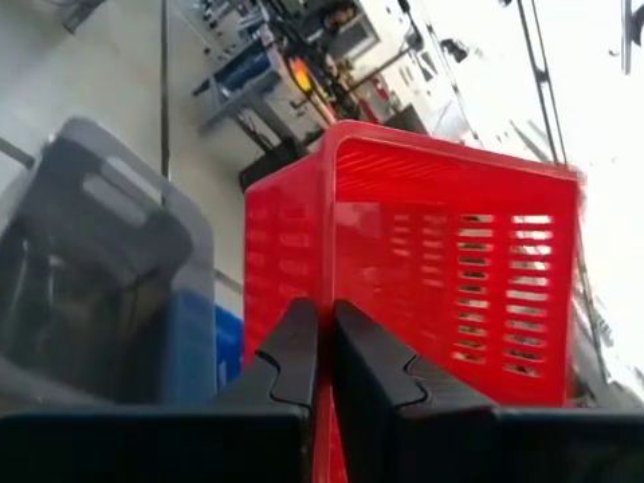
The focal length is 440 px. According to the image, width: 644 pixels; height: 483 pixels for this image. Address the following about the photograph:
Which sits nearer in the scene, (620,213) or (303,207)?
(303,207)

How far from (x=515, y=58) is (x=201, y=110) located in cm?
276.0

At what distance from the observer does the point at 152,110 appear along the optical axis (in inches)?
115.12

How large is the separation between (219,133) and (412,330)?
3728mm

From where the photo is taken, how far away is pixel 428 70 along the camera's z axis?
4.212 meters

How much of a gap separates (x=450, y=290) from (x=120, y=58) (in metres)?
3.319

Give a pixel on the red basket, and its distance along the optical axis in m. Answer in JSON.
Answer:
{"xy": [328, 274], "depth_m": 0.100}

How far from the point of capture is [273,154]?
375.1 centimetres

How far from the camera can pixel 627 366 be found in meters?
4.699

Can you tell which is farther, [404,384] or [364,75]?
[364,75]

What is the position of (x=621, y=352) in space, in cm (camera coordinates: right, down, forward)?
(307.8, 114.2, 466.0)

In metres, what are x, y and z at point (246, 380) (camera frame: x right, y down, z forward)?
(-0.011, 0.021, 0.065)

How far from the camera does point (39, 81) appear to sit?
202.9 centimetres

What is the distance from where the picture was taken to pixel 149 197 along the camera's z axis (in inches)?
13.53

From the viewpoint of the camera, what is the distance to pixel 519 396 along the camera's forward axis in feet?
0.604

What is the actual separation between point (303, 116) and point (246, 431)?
3.931 m

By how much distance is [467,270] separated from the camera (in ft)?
0.650

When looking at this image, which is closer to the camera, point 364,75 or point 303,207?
point 303,207
